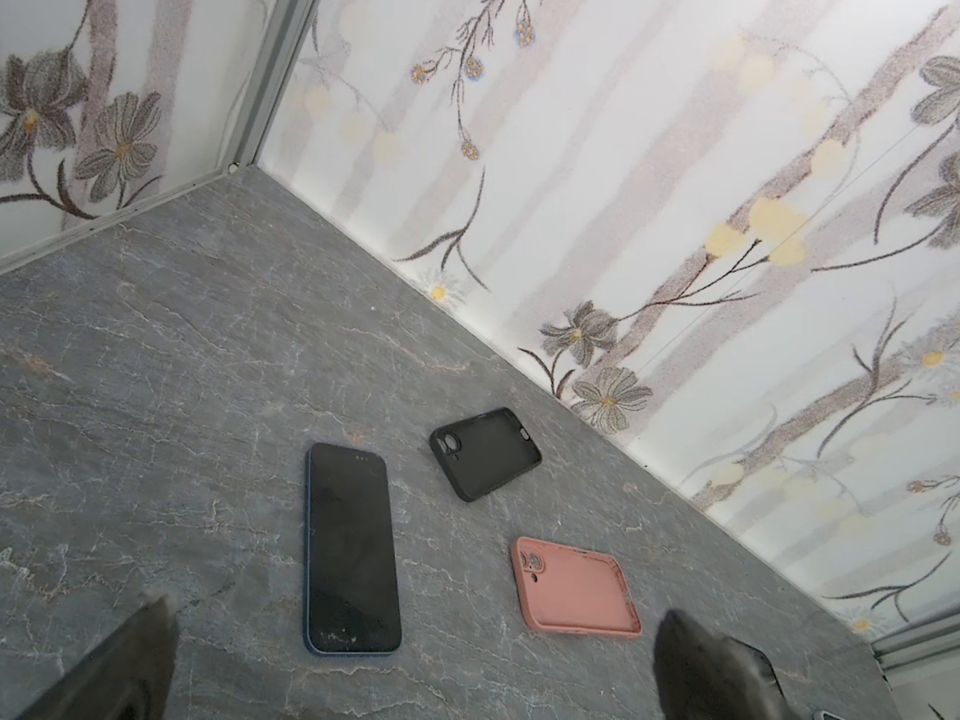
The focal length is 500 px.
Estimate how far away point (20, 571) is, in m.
0.265
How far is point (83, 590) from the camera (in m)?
0.275
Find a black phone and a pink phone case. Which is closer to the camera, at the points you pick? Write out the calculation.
Black phone: pixel (351, 580), depth: about 35.5 cm
Pink phone case: pixel (570, 583), depth: about 48.1 cm
Compare the depths: 35.5 < 48.1
Answer: black phone
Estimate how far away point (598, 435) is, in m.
0.693
